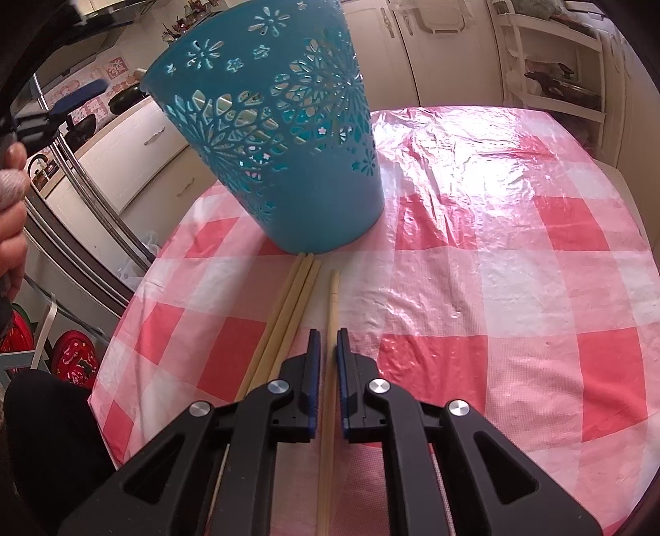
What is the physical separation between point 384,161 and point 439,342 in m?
0.181

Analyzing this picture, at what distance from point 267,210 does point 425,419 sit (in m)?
0.136

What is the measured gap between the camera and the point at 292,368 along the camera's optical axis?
93mm

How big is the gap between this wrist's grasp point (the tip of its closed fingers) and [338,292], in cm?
3.4

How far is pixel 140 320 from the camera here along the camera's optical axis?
20.5 centimetres

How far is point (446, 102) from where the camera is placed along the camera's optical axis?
76.6cm

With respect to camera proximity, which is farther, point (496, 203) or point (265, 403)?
point (496, 203)

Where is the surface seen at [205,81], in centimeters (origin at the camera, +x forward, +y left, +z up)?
(7.6, 5.4, 8.4)

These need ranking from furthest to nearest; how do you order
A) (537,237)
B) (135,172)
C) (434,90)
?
(135,172), (434,90), (537,237)

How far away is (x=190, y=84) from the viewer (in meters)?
0.075

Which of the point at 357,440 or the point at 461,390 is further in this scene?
the point at 461,390

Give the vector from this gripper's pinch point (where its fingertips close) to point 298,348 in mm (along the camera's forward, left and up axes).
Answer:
(6, 18, -4)

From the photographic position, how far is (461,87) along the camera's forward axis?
2.223 ft

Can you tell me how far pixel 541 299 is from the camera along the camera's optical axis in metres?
0.099

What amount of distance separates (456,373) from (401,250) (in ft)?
0.270

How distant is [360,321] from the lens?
5.26 inches

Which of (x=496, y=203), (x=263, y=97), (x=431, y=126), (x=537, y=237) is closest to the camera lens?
(x=263, y=97)

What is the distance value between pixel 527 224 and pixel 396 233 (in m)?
0.094

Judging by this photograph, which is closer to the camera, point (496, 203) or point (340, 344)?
point (340, 344)

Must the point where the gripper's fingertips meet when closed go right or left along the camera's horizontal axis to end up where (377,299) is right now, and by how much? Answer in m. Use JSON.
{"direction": "right", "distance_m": 0.025}

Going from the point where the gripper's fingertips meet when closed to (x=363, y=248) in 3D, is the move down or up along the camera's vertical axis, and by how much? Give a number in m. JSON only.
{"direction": "up", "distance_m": 0.055}

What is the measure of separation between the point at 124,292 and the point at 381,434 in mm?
540

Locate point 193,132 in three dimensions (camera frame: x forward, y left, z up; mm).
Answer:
(102, 70, 74)

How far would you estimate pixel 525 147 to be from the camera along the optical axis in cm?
17.2

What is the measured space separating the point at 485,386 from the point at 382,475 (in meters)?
0.059

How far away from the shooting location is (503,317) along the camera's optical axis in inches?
4.09

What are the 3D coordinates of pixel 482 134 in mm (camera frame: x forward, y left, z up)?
(205, -164, 153)
